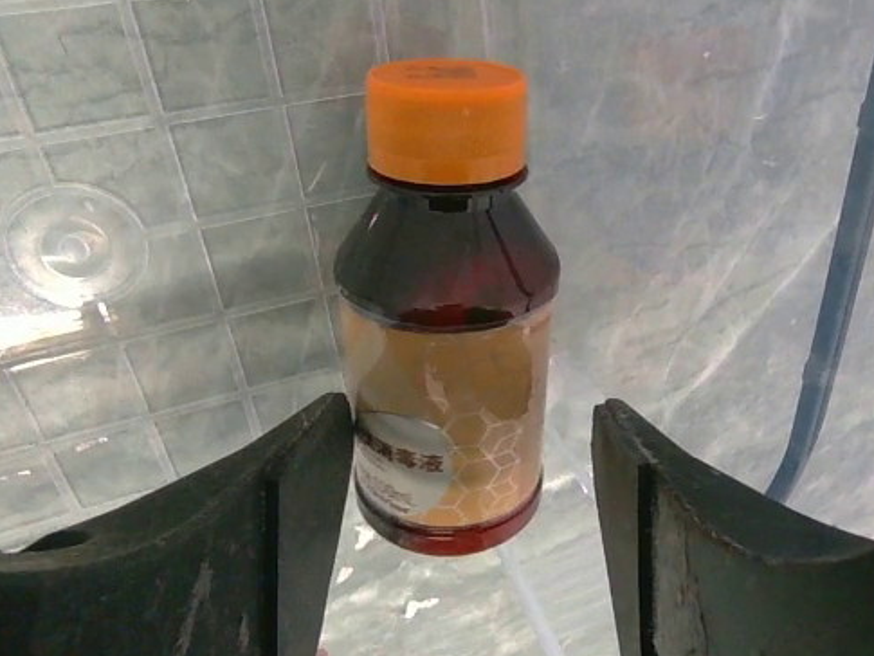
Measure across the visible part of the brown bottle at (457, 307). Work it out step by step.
True span ≈ 3.6 cm
Endpoints: (339, 307), (548, 307)
Apparent span = 548 - 339 = 209 px
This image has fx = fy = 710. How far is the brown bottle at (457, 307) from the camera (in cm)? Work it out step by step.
Depth = focal length × true span / apparent span = 710 × 3.6 / 209 = 12.2 cm
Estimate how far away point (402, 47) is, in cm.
14.4
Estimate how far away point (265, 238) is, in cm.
15.2
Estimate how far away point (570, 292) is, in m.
0.19
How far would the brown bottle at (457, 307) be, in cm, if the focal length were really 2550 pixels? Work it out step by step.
Depth = focal length × true span / apparent span = 2550 × 3.6 / 209 = 43.9 cm
